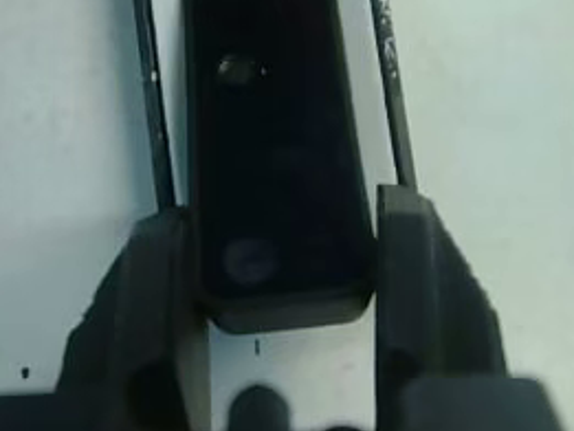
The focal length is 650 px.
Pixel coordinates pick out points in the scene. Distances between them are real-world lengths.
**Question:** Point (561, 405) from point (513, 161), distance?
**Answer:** ~55 mm.

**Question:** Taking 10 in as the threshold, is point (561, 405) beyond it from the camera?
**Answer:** No.

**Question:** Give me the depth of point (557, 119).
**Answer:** ~154 mm.

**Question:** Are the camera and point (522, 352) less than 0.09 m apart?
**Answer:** No.

